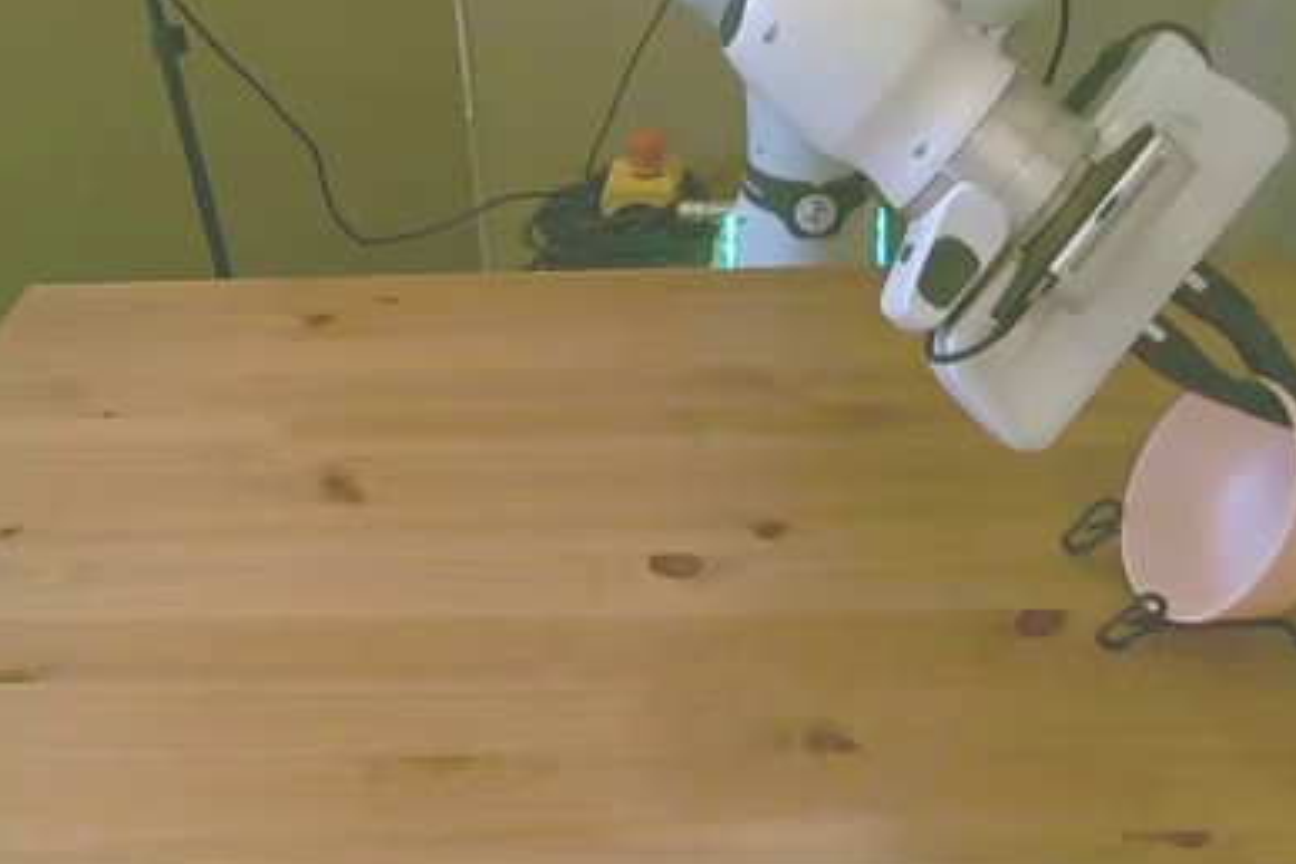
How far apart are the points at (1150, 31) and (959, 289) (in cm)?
15.8
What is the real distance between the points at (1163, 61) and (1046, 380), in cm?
15.7
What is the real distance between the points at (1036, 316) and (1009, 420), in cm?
5.0
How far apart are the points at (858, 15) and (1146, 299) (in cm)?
18.9
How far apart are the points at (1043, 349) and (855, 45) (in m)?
0.17
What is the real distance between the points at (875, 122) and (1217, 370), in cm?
20.1
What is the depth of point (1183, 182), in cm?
61.6
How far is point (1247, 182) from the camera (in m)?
0.61
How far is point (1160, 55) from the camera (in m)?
0.63
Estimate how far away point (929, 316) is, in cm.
60.8
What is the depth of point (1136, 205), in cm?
61.7
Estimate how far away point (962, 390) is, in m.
0.62
